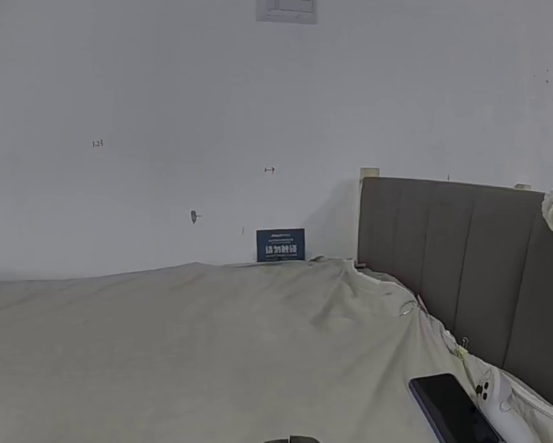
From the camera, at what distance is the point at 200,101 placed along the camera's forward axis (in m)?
1.199

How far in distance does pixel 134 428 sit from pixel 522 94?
1870 millimetres

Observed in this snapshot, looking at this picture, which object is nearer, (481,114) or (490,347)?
(490,347)

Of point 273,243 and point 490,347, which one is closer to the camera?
point 490,347

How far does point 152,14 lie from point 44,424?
127.8 centimetres

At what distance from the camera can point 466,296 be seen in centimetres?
58.5

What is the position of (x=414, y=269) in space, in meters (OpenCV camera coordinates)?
(0.326, 0.108, 0.794)

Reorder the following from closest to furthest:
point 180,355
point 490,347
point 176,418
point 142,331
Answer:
point 176,418 < point 490,347 < point 180,355 < point 142,331

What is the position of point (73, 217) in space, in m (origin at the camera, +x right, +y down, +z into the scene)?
(-0.739, -0.041, 1.176)

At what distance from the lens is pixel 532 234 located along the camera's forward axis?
43.4 cm

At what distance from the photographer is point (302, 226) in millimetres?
1305

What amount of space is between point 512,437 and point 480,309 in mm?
259

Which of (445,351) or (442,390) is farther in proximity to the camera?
(445,351)

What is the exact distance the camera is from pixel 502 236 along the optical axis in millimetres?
502

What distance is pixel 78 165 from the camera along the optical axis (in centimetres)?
115.9

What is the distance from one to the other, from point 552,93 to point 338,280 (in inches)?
59.87

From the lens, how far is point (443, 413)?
0.395 m

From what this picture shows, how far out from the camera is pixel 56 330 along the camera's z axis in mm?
678

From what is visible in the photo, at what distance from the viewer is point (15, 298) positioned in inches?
34.80

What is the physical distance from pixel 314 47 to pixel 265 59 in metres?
0.186

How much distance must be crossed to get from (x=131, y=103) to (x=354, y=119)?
0.798 meters

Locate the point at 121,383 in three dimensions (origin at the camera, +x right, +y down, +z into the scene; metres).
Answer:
(-0.255, 0.250, 0.495)

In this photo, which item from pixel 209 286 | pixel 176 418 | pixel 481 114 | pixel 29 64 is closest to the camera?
pixel 176 418
